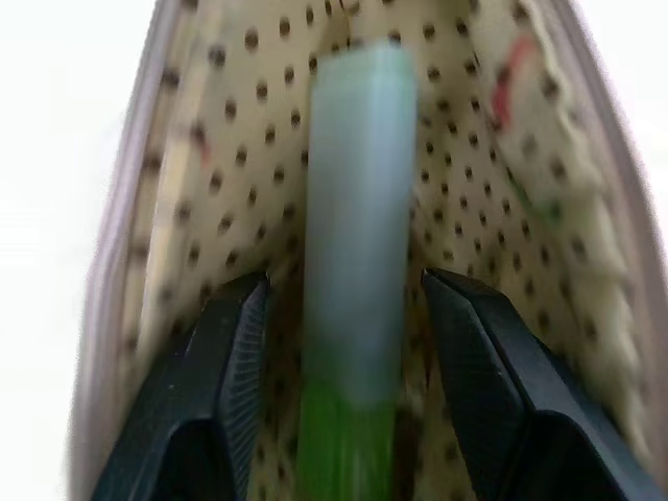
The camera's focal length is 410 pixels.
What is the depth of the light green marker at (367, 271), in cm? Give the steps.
Real span ≈ 2.3 cm
Endpoints: (305, 269), (405, 273)
Span in the image = √((405 - 305)² + (273 - 269)²) = 100 px
Distance = focal length × real span / span in the image = 410 × 2.3 / 100 = 9.4 cm
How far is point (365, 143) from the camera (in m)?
0.088
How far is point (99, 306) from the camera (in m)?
0.063
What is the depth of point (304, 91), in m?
0.101
